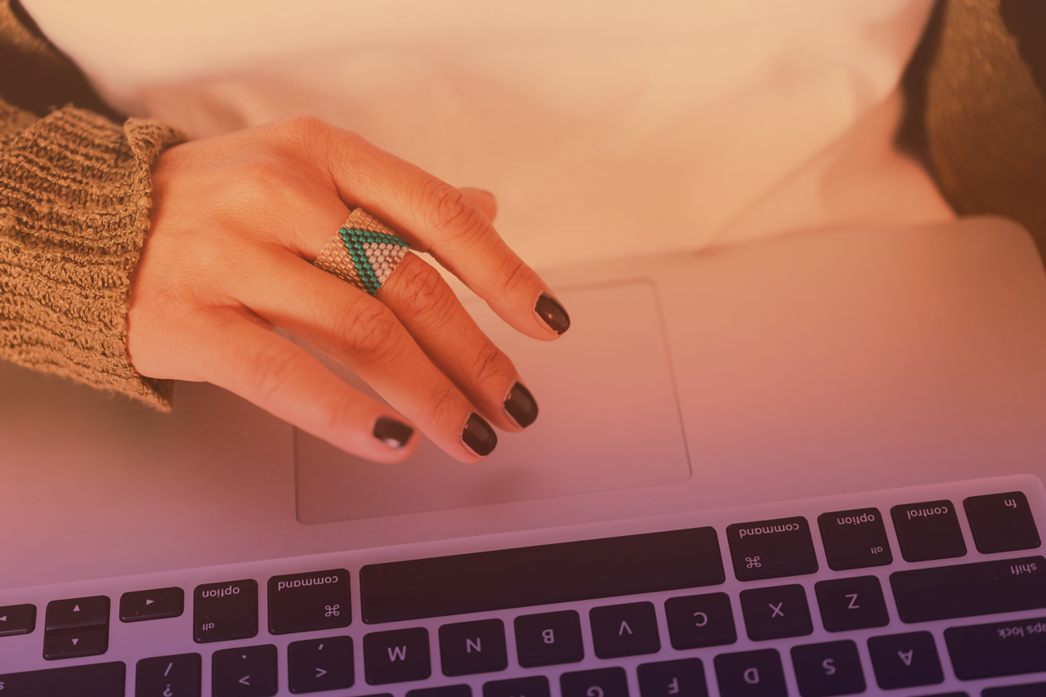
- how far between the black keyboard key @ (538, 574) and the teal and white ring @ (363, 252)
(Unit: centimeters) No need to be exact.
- Measured in 3D, the distance from the black keyboard key @ (538, 574) to the teal and white ring @ (363, 252) is 9cm.
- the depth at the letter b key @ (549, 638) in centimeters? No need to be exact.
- Along the camera's viewing axis, the letter b key @ (549, 638) is 19cm out.
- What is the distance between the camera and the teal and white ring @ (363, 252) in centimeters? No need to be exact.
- Along the camera's viewing axis, the teal and white ring @ (363, 252) is 20cm out.
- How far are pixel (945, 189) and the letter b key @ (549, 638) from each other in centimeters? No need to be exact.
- From pixel (945, 189) to the letter b key @ (549, 638) it is 19cm.
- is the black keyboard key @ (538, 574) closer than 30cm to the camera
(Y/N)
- Y
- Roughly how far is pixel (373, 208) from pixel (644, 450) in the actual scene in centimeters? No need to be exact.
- The distance of pixel (373, 208) from pixel (644, 450) is about 10cm.
